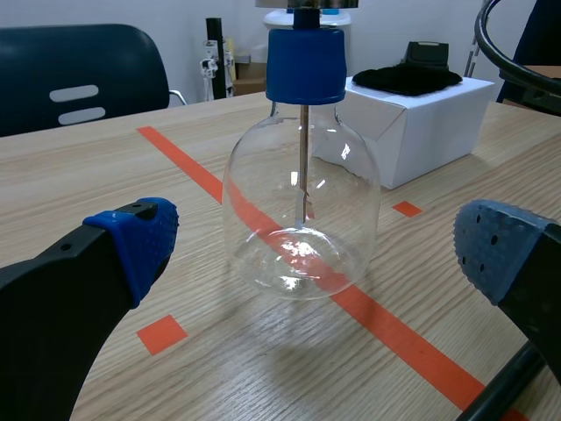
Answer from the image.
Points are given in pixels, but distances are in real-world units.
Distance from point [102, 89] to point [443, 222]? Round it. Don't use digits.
Eighty-four centimetres

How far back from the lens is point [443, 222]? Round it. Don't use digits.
Twenty-eight centimetres

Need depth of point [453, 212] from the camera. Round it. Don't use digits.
Twenty-nine centimetres

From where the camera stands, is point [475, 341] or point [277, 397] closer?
Point [277, 397]

